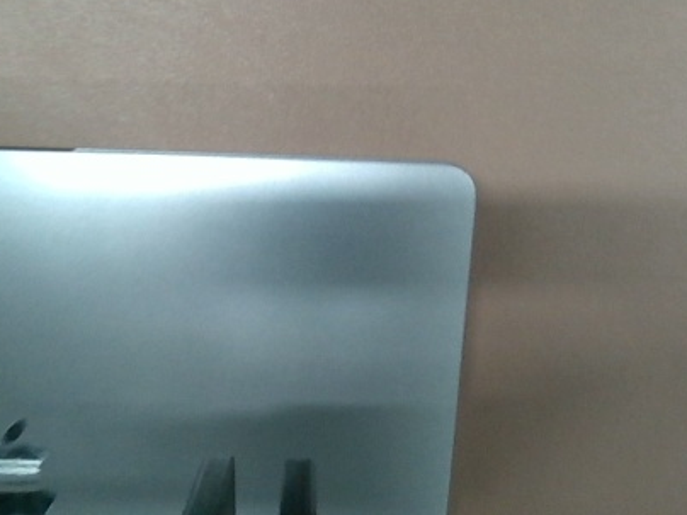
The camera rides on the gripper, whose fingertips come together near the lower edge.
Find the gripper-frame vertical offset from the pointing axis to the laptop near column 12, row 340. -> 3 cm up.
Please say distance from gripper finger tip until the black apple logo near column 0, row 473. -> 11 cm.
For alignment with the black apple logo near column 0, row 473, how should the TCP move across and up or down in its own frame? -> 9 cm to the left, 2 cm down.
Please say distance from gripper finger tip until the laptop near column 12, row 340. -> 11 cm.
